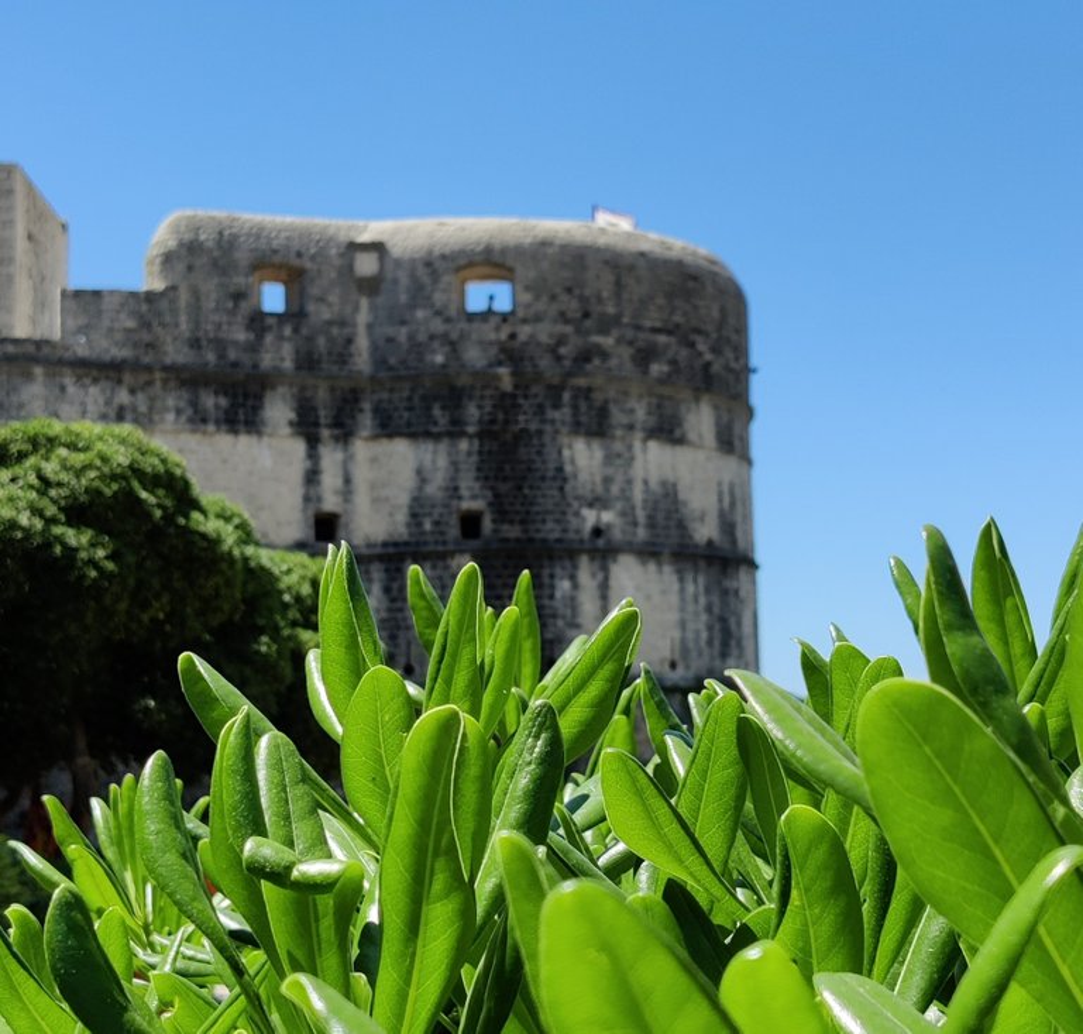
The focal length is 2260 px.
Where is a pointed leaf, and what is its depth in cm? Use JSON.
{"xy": [429, 873], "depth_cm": 54.3}
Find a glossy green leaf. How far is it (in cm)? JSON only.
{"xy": [987, 677], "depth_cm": 48.3}
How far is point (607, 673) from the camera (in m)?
0.715
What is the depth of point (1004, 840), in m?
0.464
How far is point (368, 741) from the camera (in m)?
0.630
